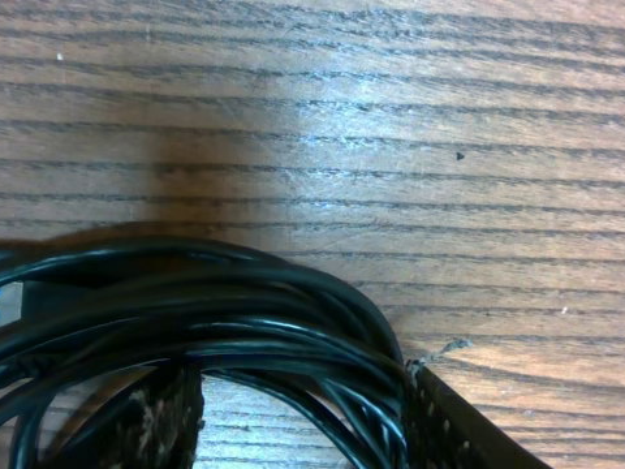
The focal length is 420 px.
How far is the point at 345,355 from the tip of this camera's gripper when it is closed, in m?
0.012

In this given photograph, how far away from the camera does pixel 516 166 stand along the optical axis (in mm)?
110

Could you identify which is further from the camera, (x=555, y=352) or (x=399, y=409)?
(x=555, y=352)

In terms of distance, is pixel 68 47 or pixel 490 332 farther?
pixel 490 332

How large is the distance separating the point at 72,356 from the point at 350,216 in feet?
0.230

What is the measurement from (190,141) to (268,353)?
51 millimetres

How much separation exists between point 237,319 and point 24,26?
75 mm

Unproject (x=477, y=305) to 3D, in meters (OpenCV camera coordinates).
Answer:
(0.044, 0.019, 0.114)

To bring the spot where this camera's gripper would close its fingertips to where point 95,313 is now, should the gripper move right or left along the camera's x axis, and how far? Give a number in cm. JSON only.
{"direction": "left", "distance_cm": 4.4}

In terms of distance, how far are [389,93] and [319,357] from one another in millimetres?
65

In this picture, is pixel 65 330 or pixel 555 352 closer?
pixel 65 330

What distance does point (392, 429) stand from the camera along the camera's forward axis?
10.2 cm

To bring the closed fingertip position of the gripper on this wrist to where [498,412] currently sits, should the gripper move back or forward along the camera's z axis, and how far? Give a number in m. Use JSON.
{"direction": "forward", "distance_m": 0.026}

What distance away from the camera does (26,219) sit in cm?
9.1

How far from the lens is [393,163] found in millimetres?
104

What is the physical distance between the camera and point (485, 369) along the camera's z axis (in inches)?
4.64

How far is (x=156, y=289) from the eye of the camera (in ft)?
0.299

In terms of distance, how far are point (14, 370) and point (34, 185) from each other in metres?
0.041

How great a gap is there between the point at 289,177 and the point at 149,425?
0.193 ft

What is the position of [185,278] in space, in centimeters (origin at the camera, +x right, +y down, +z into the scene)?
(-2.8, 1.0, 9.3)

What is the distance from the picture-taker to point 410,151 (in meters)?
0.104

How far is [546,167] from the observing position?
11.2 cm

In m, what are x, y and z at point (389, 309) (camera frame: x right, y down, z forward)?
(0.020, 0.019, 0.110)

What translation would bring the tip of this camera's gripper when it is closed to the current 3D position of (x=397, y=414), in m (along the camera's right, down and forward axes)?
(0.022, 0.009, 0.005)

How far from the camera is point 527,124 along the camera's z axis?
10.9cm
